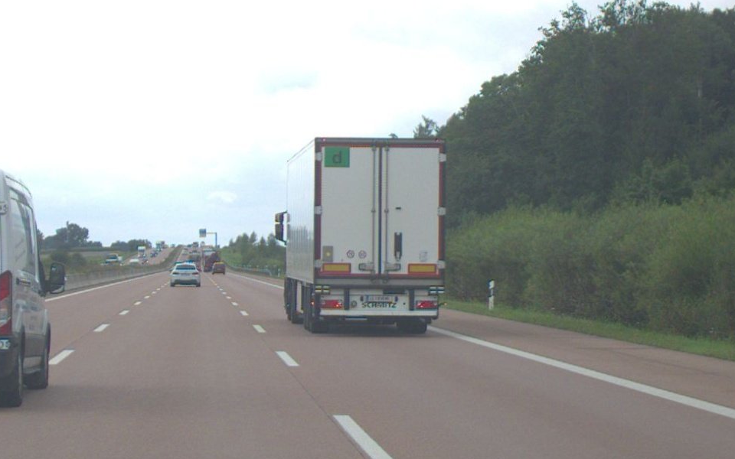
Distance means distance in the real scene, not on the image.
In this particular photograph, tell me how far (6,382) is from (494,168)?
28.2m

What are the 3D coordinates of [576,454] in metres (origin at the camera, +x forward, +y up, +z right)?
(20.25, -1.72, 1.61)

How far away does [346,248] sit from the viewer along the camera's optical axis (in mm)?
50475

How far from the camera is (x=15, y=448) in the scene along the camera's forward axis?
66.7ft

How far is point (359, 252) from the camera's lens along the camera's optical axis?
50.8 metres

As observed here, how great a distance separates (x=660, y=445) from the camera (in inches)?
842

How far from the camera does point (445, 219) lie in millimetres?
50957

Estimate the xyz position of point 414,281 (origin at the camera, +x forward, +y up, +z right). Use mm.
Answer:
(50825, -1011, 909)

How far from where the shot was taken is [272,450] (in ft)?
67.4

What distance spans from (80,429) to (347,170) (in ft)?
92.9

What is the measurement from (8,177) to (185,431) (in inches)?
116

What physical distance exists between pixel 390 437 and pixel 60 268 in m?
6.90

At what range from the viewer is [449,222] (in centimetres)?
5095

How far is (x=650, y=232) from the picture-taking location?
245 ft

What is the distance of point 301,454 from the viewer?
1998 centimetres

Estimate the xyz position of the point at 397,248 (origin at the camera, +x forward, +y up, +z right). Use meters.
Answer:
(50.89, -0.36, 0.58)
